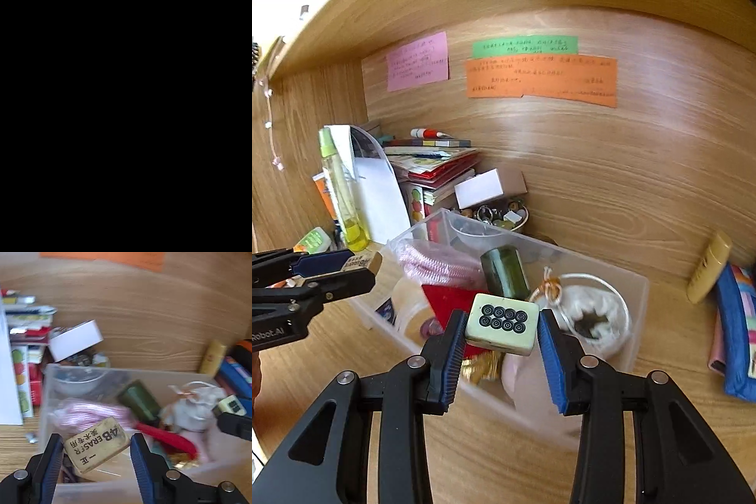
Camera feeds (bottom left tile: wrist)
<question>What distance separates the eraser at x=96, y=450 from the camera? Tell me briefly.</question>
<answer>I'd say 11.6 cm.</answer>
